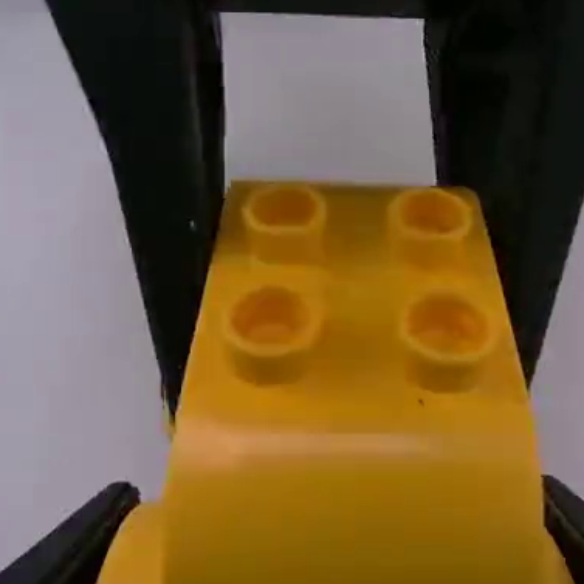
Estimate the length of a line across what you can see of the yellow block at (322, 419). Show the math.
Real size ~ 3.4 cm
Opposite edges: (178, 419), (530, 419)
Size in pixels = 530 - 178 = 352 px
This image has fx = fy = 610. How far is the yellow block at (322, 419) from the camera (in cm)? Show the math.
Depth = focal length * real size / size in pixels = 610 * 3.4 / 352 = 5.9 cm
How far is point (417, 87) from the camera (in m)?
0.217
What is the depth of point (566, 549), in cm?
7.0
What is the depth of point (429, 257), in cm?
7.1
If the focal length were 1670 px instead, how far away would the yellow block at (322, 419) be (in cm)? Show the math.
Depth = focal length * real size / size in pixels = 1670 * 3.4 / 352 = 16.1 cm
